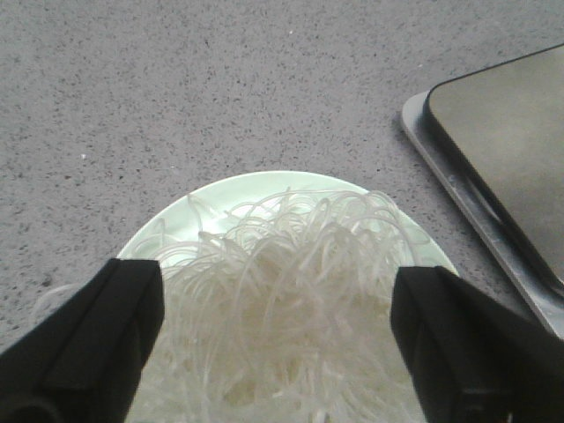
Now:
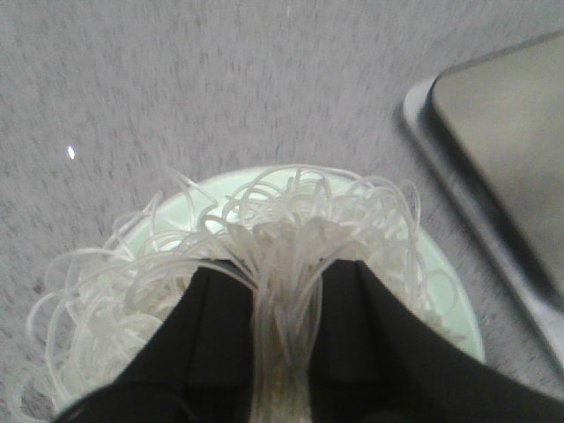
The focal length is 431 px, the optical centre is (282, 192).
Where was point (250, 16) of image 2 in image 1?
[256, 37]
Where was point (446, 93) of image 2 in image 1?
[442, 104]
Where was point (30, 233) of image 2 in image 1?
[41, 231]
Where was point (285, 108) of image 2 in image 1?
[288, 119]
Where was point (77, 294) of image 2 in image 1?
hidden
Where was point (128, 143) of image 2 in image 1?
[138, 149]
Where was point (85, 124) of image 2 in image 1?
[98, 132]
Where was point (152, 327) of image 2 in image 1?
hidden
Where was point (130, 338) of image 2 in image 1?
hidden
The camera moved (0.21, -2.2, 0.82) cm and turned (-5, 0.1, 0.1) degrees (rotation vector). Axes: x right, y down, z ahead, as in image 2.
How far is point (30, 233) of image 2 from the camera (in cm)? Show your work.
In image 1: (41, 231)
Lens distortion: small
Corrected for the turn = (41, 231) rotated by (5, -0.1, -0.1) degrees = (41, 194)
Parallax in y = 194 - 233 = -39 px
Pixels from centre = 194 - 192 = 2 px
Depth = (focal length × move down - pixels from centre × move ahead) / parallax = (431 × (-2.2) - 2 × 0.82) / (-39) = (-948.2 - 1.64) / (-39) = -949.84 / (-39) = 24.4 cm
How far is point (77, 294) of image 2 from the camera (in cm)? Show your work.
In image 1: hidden, so can't triangulate
Depth ≈ 22.8 cm
